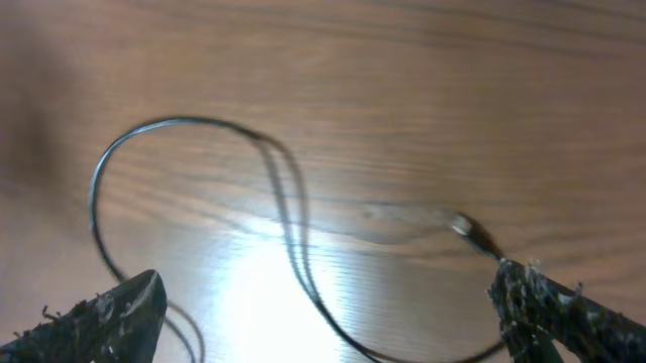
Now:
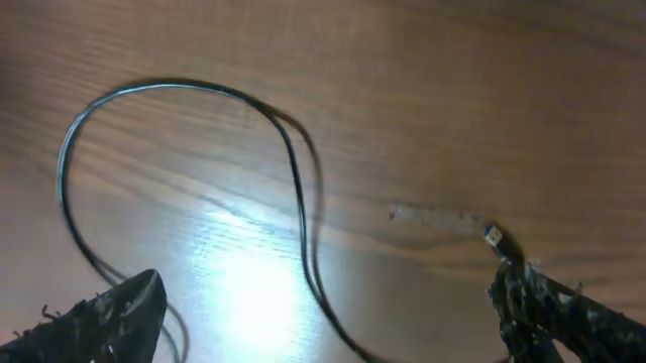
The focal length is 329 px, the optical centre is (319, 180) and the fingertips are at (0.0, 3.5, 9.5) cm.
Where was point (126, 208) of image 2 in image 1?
[146, 229]
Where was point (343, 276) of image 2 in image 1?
[333, 274]
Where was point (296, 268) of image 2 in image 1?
[291, 270]
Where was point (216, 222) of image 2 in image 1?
[219, 235]
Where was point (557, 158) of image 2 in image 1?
[509, 150]
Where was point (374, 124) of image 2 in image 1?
[342, 137]
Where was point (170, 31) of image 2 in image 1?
[168, 80]
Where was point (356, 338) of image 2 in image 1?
[352, 332]
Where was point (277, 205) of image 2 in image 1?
[268, 215]
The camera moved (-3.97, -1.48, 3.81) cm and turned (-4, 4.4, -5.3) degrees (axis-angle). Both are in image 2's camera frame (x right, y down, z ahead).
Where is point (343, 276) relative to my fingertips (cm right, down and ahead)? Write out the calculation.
In image 1: (333, 274)
Lens distortion: small
With the camera's turn undone = (333, 274) rotated by (4, -4.4, 5.3) degrees = (300, 249)
Shift in x = 300 - 343 = -43 px
Pixels from centre = 300 - 319 = -19 px
Depth = (focal length * move right - pixels from centre * move ahead) / shift = (329 * (-3.97) - (-19) * 3.81) / (-43) = (-1306.13 - (-72.39)) / (-43) = -1233.74 / (-43) = 28.7 cm
Right of the camera = (x - centre x) * depth / focal length = (343 - 319) * 28.7 / 329 = 2.1 cm
Down from the camera = (y - centre y) * depth / focal length = (276 - 180) * 28.7 / 329 = 8.4 cm
Offset = (right, down, depth) - fingertips = (2.1, 8.4, 28.7) - (0.0, 3.5, 9.5) = (2.1, 4.9, 19.2) cm
If I closed now, would that point be between the fingertips? no
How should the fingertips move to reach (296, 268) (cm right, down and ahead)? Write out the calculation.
In image 1: (291, 270)
Lens distortion: small
With the camera's turn undone = (291, 270) rotated by (4, -4.4, 5.3) degrees = (259, 242)
Shift in x = 259 - 296 = -37 px
Pixels from centre = 259 - 319 = -60 px
Depth = (focal length * move right - pixels from centre * move ahead) / shift = (329 * (-3.97) - (-60) * 3.81) / (-37) = (-1306.13 - (-228.6)) / (-37) = -1077.53 / (-37) = 29.1 cm
Right of the camera = (x - centre x) * depth / focal length = (296 - 319) * 29.1 / 329 = -2.0 cm
Down from the camera = (y - centre y) * depth / focal length = (268 - 180) * 29.1 / 329 = 7.8 cm
Offset = (right, down, depth) - fingertips = (-2.0, 7.8, 29.1) - (0.0, 3.5, 9.5) = (-2.0, 4.3, 19.6) cm
If I closed now, would that point be between the fingertips? no
